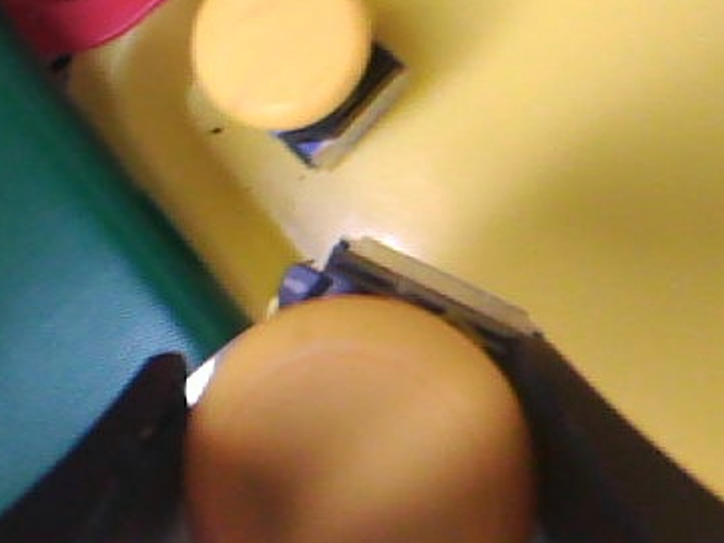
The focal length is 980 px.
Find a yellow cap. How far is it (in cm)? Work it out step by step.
Position in the image: (279, 27)
Endpoints: (193, 41), (370, 41)
Span in pixels = 370 - 193 = 177 px
True span ~ 3.8 cm
Distance from the camera = focal length * true span / span in pixels = 980 * 3.8 / 177 = 21.0 cm
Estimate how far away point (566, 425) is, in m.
0.093
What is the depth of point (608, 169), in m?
0.269
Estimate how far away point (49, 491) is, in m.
0.084
